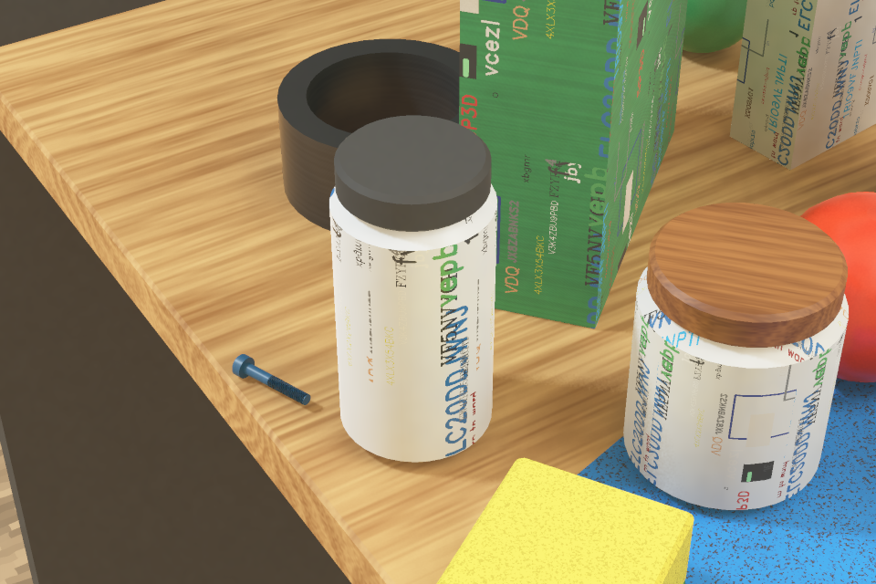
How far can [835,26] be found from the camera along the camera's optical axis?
2.485 ft

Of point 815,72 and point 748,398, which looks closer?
point 748,398

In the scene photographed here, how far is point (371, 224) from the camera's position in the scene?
56.8cm

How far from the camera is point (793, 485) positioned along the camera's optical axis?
23.96 inches

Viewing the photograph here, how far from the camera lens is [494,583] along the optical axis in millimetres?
535

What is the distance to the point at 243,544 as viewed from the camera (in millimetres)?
1339

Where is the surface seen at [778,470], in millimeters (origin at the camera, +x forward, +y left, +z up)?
(598, -126, -66)

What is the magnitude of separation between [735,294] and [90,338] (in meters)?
0.669

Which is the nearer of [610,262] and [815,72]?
[610,262]

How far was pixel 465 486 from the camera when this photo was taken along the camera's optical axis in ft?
2.052

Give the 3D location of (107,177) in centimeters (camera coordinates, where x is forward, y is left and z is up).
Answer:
(79.2, 16.2, 5.6)

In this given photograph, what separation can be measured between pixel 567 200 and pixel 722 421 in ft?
0.418

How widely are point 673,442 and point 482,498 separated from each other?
77mm

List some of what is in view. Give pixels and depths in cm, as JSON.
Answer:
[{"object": "jar", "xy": [414, 286], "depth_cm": 57.4}]

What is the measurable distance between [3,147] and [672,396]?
1.877ft

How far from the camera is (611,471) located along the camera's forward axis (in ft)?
2.071

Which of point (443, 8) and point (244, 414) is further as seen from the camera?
point (443, 8)

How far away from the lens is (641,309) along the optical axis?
23.15 inches
